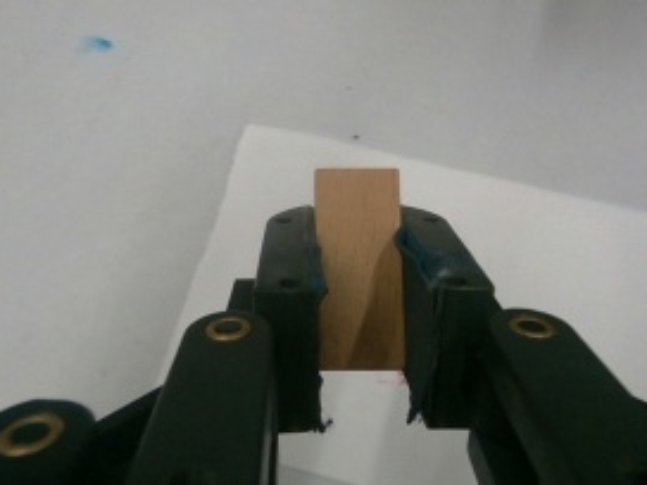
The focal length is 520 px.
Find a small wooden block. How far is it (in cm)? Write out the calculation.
Position in the image: (355, 191)
Edge pixels: (356, 171), (363, 370)
Span in pixels = sqrt((363 - 356)^2 + (370 - 171)^2) = 199 px
Real span ≈ 3.9 cm
Distance from the camera = focal length * real span / span in pixels = 520 * 3.9 / 199 = 10.2 cm
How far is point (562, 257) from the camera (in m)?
0.163
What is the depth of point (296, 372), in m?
0.084
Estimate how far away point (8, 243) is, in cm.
17.3
